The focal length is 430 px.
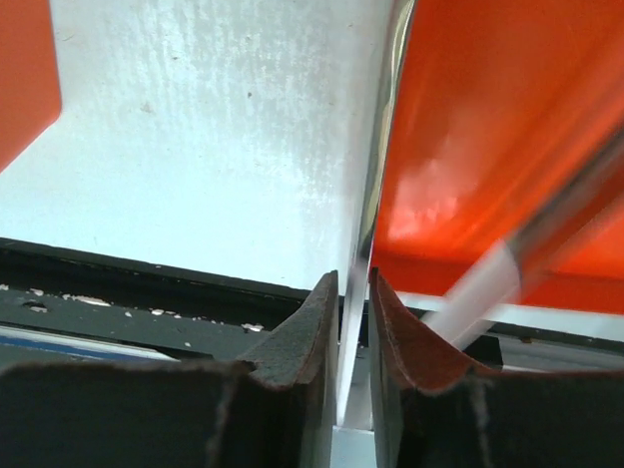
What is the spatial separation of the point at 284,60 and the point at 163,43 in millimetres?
36

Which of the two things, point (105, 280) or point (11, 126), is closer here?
point (11, 126)

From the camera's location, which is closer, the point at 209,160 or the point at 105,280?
the point at 209,160

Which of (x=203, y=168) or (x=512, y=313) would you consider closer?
(x=203, y=168)

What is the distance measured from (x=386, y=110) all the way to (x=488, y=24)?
38 millimetres

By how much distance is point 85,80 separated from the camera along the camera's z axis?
0.481 ft

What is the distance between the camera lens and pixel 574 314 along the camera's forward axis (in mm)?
200

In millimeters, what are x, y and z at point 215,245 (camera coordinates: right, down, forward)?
(-43, 5, 199)

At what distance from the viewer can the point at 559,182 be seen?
144mm

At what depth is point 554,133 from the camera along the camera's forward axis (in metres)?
0.13

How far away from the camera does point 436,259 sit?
183mm

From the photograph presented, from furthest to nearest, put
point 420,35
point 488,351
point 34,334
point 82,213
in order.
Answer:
point 34,334, point 488,351, point 82,213, point 420,35

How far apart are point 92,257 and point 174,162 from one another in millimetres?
96

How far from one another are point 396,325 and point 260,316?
0.16 m

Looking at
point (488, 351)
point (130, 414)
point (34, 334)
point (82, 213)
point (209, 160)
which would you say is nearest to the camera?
point (130, 414)

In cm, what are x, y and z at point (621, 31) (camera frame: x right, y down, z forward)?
(8.4, -5.5, 10.7)

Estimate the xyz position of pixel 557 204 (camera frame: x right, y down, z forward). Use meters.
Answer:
(0.089, -0.011, 0.148)

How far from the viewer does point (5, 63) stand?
121mm

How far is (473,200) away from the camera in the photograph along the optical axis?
157 millimetres

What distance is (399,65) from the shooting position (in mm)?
123

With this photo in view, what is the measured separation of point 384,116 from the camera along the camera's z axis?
136 mm

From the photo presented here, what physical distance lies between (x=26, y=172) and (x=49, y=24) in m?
0.07

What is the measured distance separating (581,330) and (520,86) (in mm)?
150
